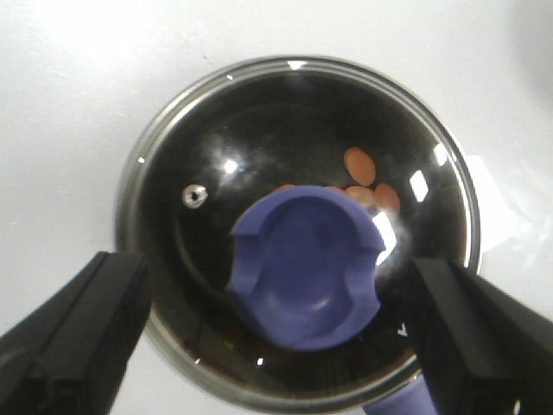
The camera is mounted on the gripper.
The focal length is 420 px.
estimated depth of the surface at (393, 169) (inches)	10.2
straight-line distance the surface at (308, 47) to the surface at (66, 15) (inches)	6.2
the surface at (344, 322) depth (inches)	6.1
the surface at (168, 47) to the surface at (71, 235) straight line (inches)	5.6
distance from camera to the surface at (66, 15) (inches)	10.9
